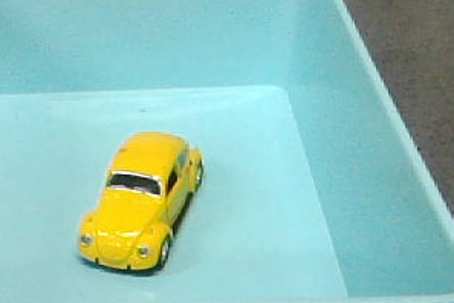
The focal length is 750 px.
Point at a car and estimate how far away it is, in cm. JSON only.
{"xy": [153, 178], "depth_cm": 39.1}
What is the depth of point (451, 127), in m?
0.492
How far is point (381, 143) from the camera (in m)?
0.326
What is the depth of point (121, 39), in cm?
50.6
